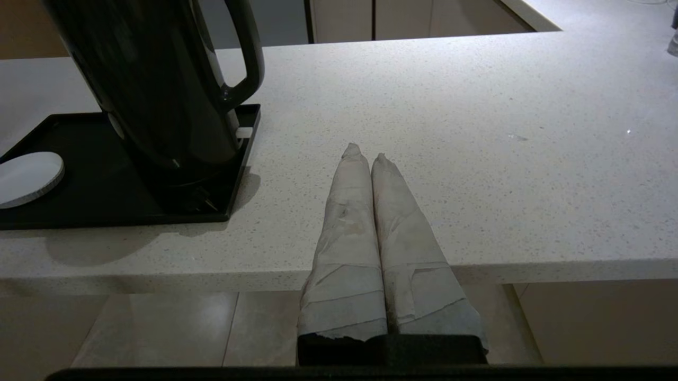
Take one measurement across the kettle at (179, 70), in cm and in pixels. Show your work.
Actual span ≈ 18.1 cm
Edges: (105, 113), (256, 27)
Span in the image = √((256 - 105)² + (113 - 27)²) = 174 px
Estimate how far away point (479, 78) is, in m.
0.572
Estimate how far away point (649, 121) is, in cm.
46.1
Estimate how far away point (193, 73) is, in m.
0.336
